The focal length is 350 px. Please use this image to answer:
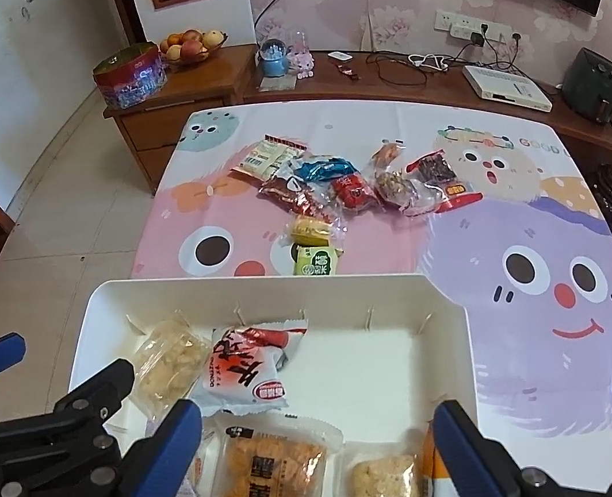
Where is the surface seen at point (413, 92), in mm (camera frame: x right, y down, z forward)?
(369, -565, 1122)

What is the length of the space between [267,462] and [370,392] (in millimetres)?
111

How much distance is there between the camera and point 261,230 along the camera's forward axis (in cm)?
40.4

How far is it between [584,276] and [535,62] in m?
1.423

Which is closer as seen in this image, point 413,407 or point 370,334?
point 413,407

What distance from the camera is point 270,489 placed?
209 millimetres

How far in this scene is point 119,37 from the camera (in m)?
2.291

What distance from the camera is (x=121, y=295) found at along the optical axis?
29.0 cm

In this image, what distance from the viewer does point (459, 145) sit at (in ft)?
1.573

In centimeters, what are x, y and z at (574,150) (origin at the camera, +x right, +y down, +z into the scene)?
(108.4, -46.2, 110.6)

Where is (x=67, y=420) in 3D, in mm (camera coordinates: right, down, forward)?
(-85, 56, 91)

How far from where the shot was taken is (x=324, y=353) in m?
0.310

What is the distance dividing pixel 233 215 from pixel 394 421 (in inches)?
11.57

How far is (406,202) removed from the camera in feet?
1.276

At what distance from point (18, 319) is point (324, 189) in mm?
1505

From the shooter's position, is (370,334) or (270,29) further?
(270,29)

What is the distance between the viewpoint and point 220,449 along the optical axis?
9.66 inches

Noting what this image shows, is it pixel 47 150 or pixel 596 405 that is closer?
pixel 596 405

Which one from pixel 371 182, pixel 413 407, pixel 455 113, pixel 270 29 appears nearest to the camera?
pixel 413 407

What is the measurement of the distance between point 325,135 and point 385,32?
1.112 metres

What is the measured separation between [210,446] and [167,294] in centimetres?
14.0

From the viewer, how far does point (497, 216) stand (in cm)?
39.5

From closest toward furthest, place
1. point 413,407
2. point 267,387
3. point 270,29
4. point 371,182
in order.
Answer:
point 267,387
point 413,407
point 371,182
point 270,29
